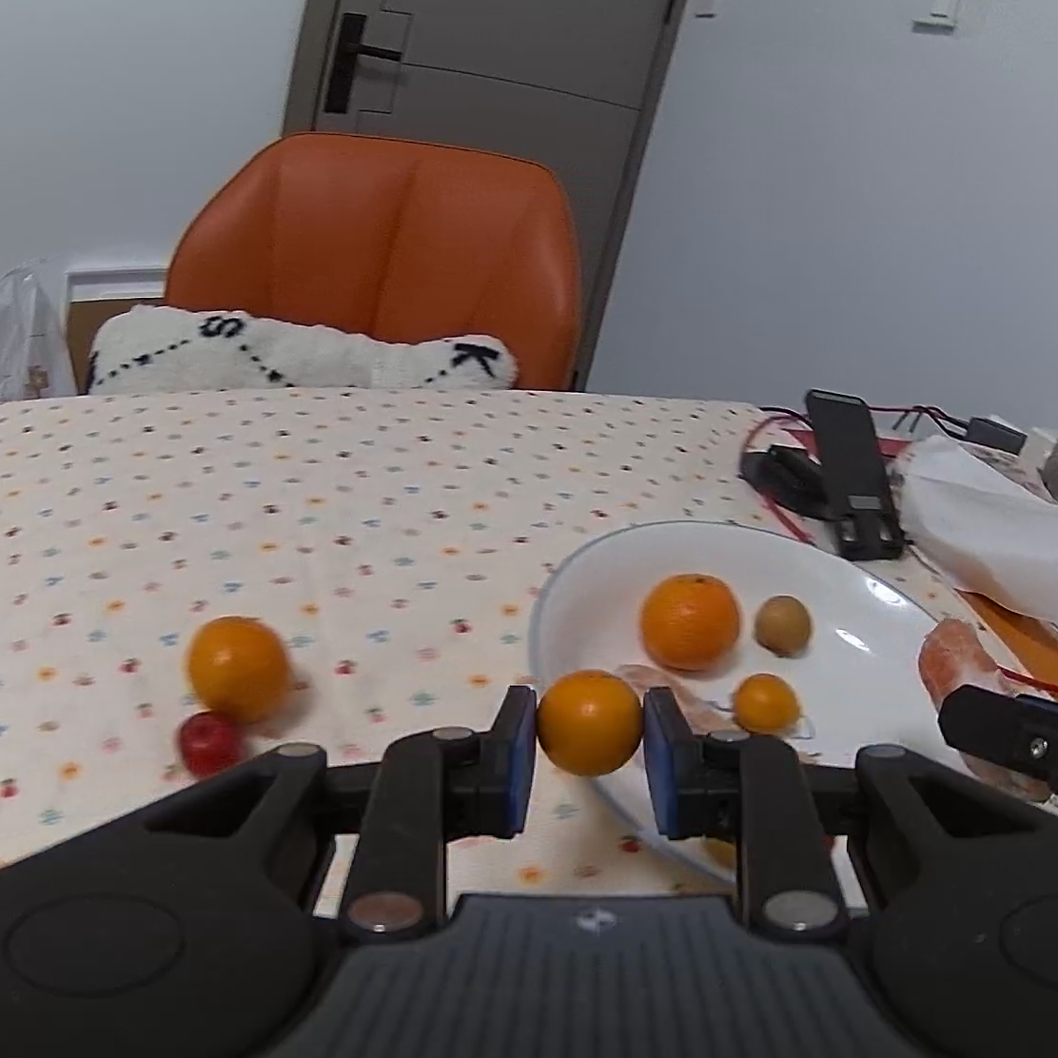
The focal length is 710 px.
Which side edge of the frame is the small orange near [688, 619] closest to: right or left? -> right
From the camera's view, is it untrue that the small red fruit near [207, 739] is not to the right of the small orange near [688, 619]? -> no
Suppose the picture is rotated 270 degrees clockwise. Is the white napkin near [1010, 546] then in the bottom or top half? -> top
